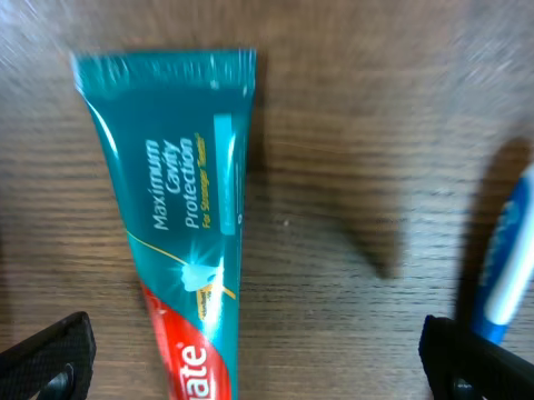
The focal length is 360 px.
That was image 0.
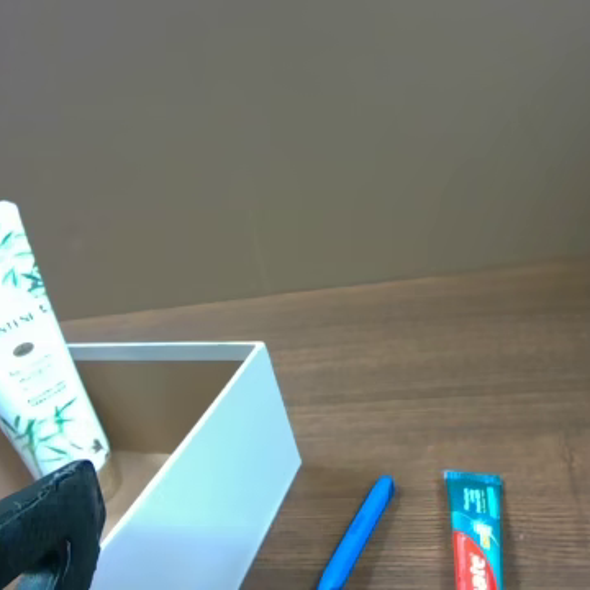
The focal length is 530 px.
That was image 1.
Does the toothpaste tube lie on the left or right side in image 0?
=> left
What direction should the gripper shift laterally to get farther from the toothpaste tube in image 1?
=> left
